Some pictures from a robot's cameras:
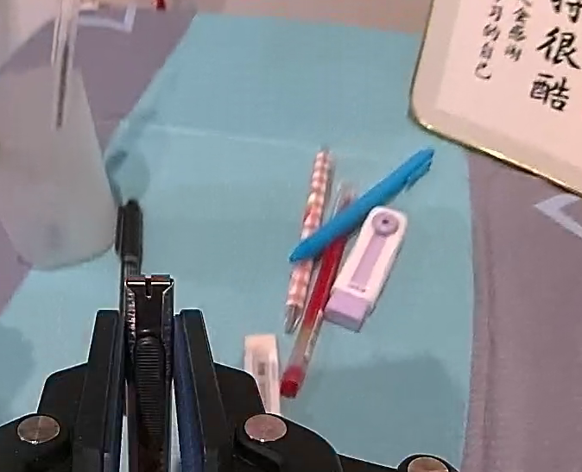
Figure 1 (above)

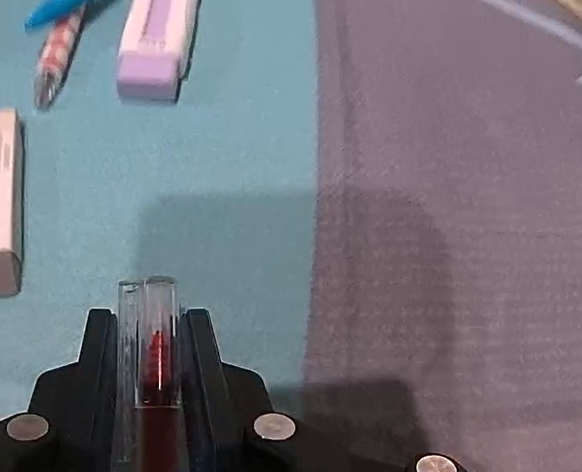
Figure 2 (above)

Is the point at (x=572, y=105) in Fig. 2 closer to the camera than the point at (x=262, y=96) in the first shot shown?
yes
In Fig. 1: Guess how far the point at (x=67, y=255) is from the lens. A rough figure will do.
approximately 281 millimetres
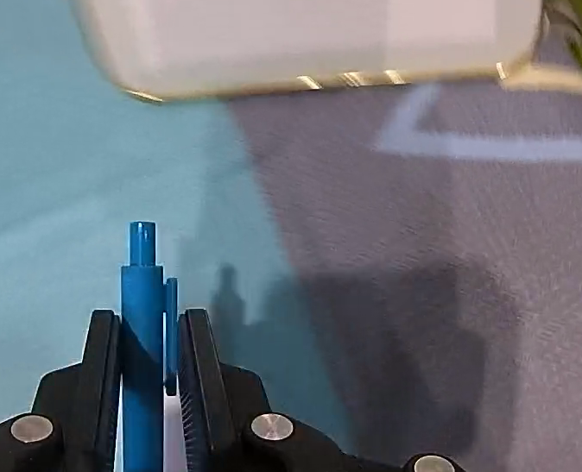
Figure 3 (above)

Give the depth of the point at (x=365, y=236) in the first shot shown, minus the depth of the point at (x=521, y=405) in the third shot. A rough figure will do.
120 millimetres
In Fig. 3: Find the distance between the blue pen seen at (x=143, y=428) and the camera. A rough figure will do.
approximately 112 millimetres
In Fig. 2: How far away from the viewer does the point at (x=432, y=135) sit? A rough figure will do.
approximately 186 millimetres
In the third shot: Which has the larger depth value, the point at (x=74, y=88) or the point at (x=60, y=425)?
the point at (x=74, y=88)
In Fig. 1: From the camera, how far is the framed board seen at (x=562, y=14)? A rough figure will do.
approximately 303 millimetres
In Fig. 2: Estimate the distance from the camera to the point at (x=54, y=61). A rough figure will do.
approximately 169 millimetres
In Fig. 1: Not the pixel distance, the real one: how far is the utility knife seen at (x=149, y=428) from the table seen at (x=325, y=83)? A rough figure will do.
approximately 353 millimetres
